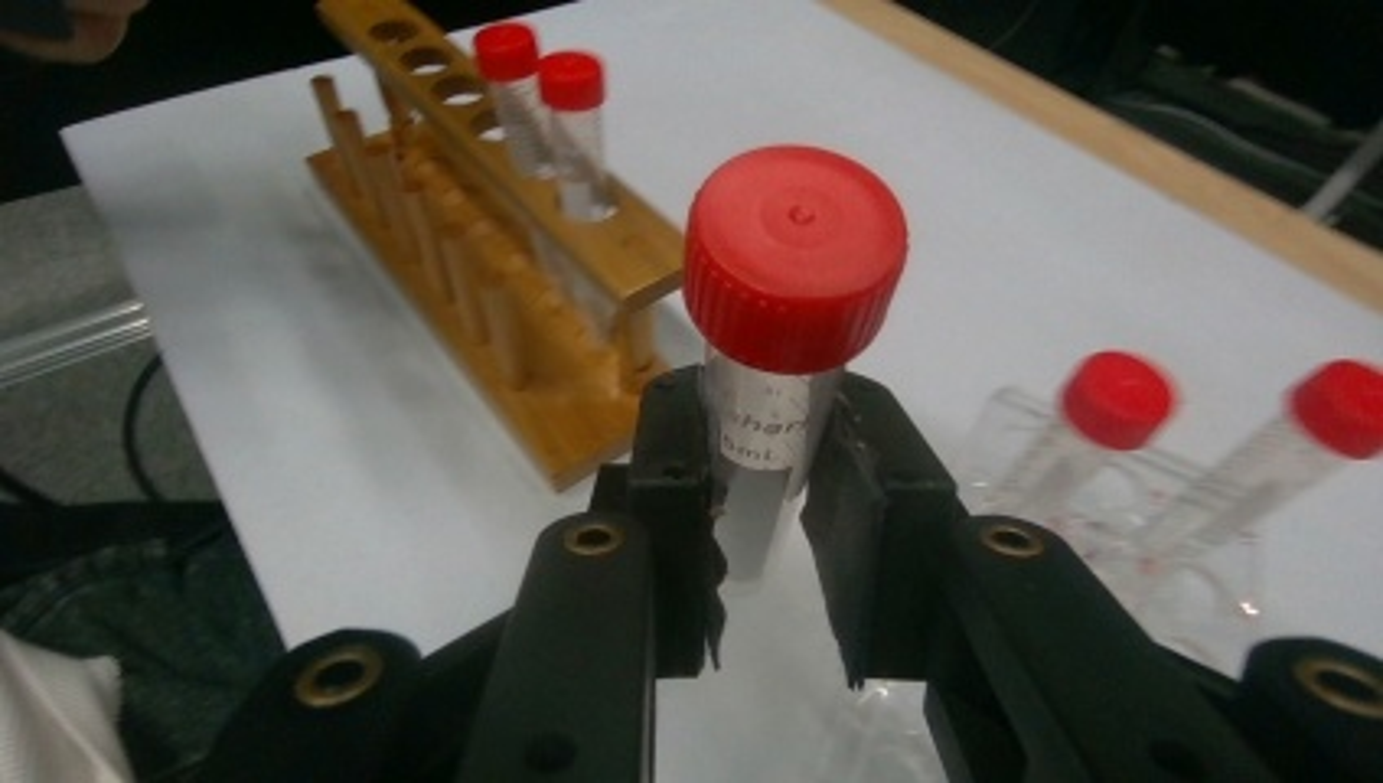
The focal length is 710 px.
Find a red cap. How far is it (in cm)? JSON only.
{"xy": [794, 223], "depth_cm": 5.2}
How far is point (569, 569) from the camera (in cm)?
6.5
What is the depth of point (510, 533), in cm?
25.8
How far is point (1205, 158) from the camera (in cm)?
161.8
